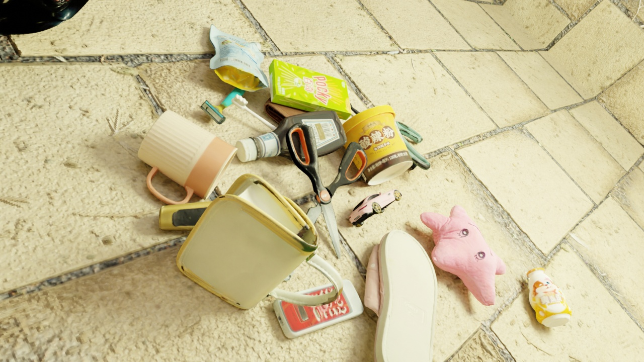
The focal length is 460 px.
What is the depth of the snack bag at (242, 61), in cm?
85.7
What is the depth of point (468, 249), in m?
0.785
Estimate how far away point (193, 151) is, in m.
0.585
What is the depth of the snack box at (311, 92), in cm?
85.5
